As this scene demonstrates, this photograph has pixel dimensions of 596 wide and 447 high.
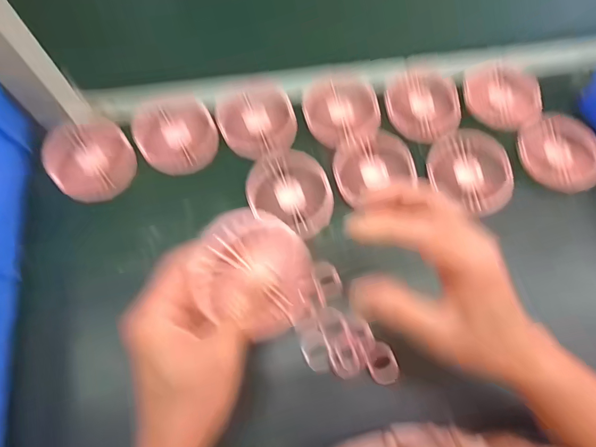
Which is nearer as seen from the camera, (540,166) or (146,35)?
(540,166)

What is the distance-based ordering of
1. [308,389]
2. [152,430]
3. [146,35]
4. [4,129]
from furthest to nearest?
[146,35]
[308,389]
[4,129]
[152,430]

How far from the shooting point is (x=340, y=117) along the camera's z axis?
0.439 m

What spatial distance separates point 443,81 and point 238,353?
1.281 feet

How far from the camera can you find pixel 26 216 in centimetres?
39.3

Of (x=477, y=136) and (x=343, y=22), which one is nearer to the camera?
(x=477, y=136)

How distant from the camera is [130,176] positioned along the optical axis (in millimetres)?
426

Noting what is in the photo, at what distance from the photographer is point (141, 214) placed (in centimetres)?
40.8

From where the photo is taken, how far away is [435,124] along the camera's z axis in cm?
44.1

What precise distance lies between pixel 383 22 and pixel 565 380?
0.837m

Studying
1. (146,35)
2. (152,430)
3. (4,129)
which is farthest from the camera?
(146,35)

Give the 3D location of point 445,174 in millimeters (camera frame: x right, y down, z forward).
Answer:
(165, -55, 417)

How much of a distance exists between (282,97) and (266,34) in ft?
1.881

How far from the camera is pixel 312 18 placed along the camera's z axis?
89.5 cm

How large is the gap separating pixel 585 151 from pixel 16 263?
24.42 inches

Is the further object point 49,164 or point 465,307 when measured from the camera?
point 49,164

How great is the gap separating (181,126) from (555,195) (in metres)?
0.433

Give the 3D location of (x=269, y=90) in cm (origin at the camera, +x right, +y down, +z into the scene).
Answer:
(-3.4, -15.9, 44.5)

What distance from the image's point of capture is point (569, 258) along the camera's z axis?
1.391 ft

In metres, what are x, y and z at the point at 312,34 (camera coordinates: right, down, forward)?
(0.035, -0.462, 0.911)

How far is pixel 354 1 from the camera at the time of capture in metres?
0.855

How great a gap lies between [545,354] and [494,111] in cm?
30.5

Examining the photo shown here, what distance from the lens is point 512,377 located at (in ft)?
0.780
